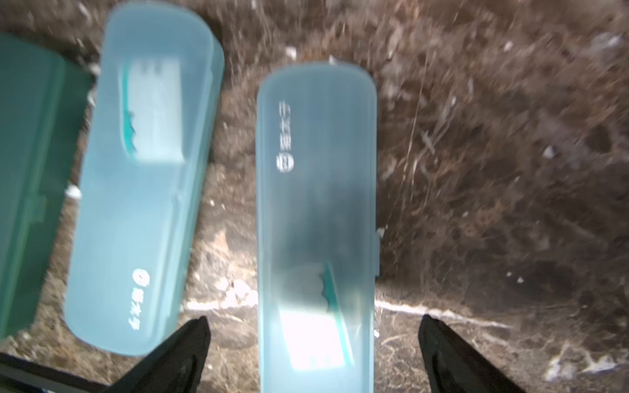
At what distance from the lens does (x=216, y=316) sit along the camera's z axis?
160mm

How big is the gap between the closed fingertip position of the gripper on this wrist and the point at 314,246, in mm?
41

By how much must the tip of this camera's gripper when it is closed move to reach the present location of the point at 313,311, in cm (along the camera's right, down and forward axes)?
(0.1, 1.0, 3.3)

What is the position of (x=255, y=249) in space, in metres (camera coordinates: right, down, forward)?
(-0.039, 0.033, 0.154)

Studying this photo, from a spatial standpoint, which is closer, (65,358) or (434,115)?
(434,115)

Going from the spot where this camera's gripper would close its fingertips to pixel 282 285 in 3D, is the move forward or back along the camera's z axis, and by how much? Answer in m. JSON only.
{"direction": "forward", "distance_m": 0.034}

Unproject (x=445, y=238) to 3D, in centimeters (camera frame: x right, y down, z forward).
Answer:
(8.8, 2.4, 14.4)

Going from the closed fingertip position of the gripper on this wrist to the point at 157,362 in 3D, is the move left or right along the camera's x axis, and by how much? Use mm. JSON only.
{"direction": "left", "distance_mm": 48}

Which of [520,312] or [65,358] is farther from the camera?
[65,358]

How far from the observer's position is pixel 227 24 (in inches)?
5.87

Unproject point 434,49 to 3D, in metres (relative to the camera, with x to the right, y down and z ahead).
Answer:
(0.078, -0.088, 0.139)

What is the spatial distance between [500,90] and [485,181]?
0.053m

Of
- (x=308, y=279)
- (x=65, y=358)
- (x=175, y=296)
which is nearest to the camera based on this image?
(x=308, y=279)

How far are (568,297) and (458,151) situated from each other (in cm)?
11.0

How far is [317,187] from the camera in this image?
0.417 ft

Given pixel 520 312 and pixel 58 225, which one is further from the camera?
pixel 58 225

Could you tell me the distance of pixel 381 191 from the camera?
0.147 metres

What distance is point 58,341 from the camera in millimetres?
177

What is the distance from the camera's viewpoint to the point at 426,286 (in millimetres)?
147

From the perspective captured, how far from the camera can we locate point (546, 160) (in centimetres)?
13.6

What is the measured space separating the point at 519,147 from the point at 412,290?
107 mm

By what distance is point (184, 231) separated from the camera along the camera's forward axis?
142 mm

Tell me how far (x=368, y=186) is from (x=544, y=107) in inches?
4.70

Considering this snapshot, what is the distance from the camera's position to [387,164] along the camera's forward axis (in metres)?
0.145

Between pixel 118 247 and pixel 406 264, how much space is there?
0.191m

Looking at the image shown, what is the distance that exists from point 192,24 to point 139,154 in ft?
0.269

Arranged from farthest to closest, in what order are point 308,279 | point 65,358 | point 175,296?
point 65,358, point 175,296, point 308,279
